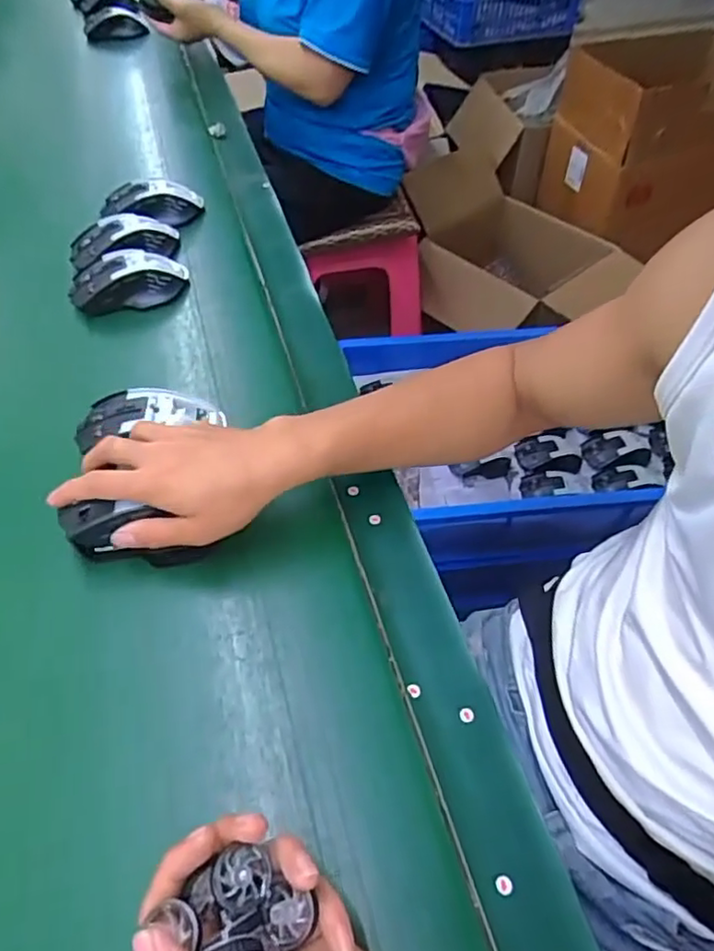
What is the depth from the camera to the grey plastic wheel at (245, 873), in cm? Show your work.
Edge pixels: (241, 844), (241, 912)
True span across the line of sight ≈ 3.0 cm
Span in pixels = 912 − 844 = 68 px
Focal length ≈ 620 px
Depth = focal length × true span ÷ span in pixels = 620 × 3.0 ÷ 68 = 27.4 cm
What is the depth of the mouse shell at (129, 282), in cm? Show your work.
Edge pixels: (70, 288), (189, 275)
True span across the line of sight ≈ 12.4 cm
Span in pixels = √((189 − 70)² + (288 − 275)²) = 120 px
Depth = focal length × true span ÷ span in pixels = 620 × 12.4 ÷ 120 = 64.1 cm
